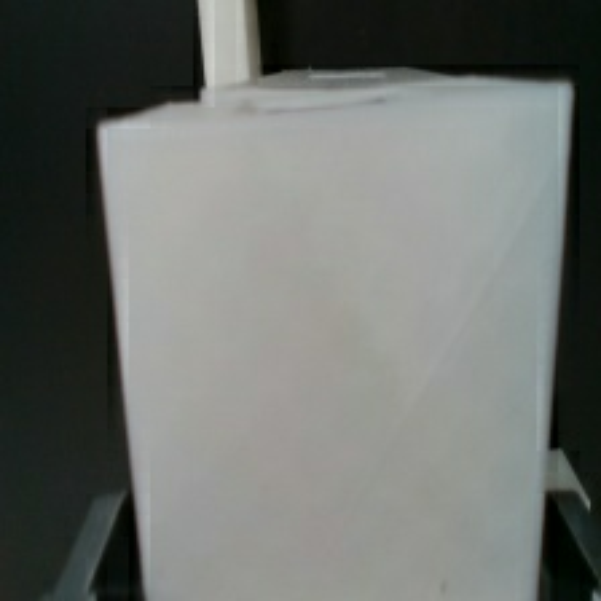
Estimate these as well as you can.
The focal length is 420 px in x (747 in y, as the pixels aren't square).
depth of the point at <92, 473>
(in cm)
approx. 24.9 cm
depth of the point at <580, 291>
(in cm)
approx. 21.8 cm
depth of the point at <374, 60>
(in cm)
approx. 21.0 cm
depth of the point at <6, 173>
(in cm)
approx. 22.2 cm
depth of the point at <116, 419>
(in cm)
approx. 24.0 cm
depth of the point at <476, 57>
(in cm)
approx. 20.6 cm
